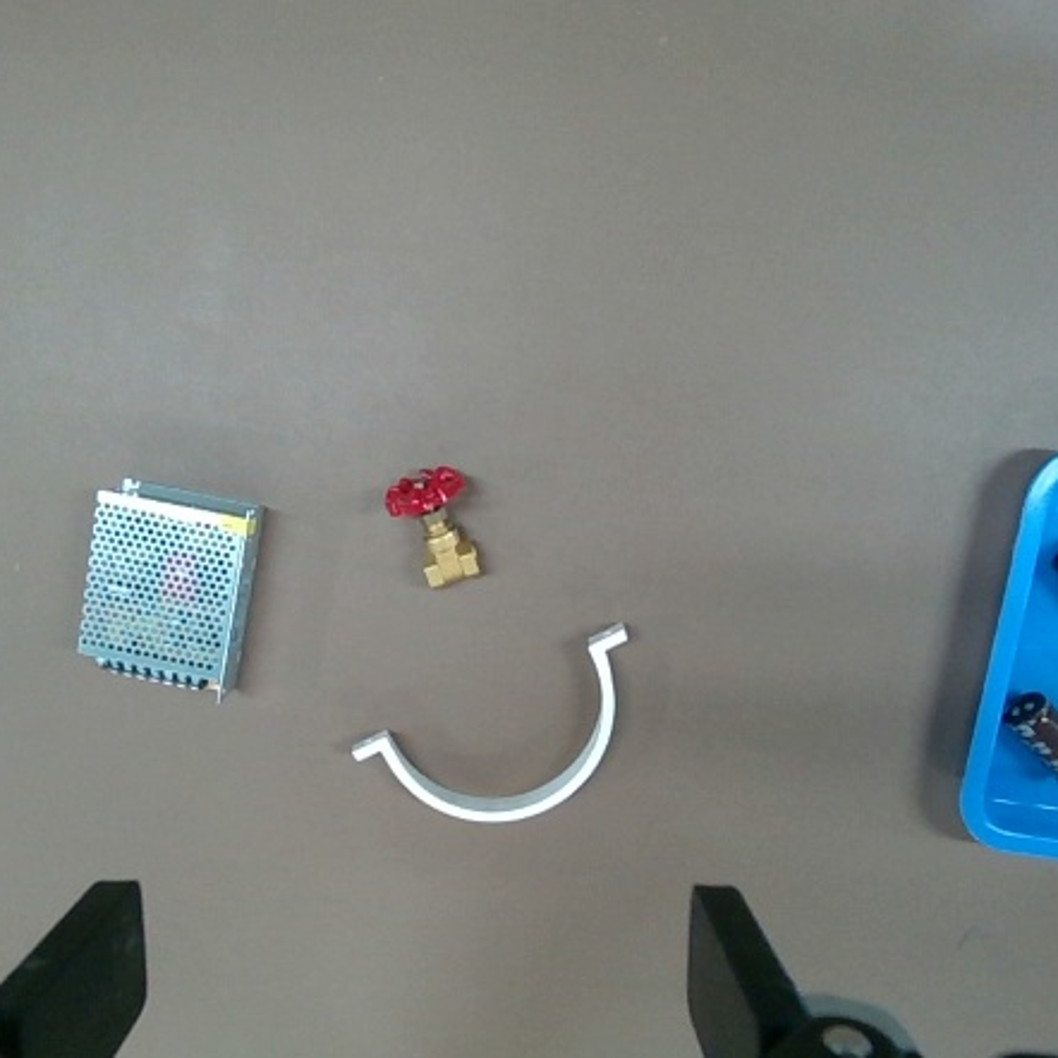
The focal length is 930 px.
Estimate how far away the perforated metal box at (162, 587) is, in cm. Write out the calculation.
True size ≈ 10.5 cm
Edge pixels: (86, 575), (247, 601)
Size in the image = sqrt((247 - 86)^2 + (601 - 575)^2) = 163 px
Depth = focal length * true size / size in the image = 930 * 10.5 / 163 = 59.9 cm
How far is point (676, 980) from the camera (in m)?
0.66
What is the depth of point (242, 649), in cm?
63.7
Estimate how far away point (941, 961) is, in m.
0.64
